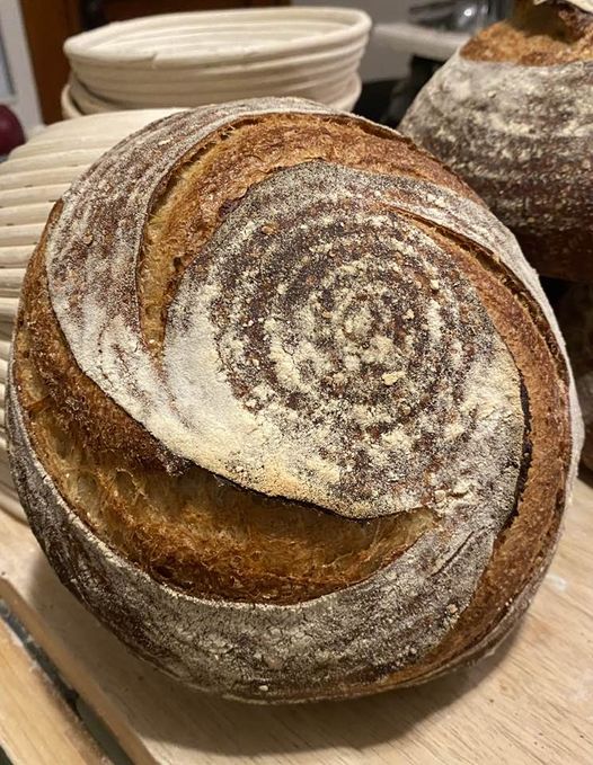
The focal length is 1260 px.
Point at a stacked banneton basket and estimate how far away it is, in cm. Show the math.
Pixel: (218, 60)
Opposite edges: (71, 73), (364, 46)
Size in the image = √((364 − 71)² + (73 − 46)²) = 294 px
Real size ≈ 18.0 cm
Distance = focal length × real size ÷ size in the image = 1260 × 18.0 ÷ 294 = 77.1 cm
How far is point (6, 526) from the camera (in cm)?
69.7
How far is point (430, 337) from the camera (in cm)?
54.7
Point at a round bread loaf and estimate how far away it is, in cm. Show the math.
Pixel: (288, 406)
Opposite edges: (148, 126), (427, 676)
Size in the image = √((427 − 148)² + (676 − 126)²) = 617 px
Real size ≈ 26.9 cm
Distance = focal length × real size ÷ size in the image = 1260 × 26.9 ÷ 617 = 54.9 cm
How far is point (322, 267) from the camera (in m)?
0.550
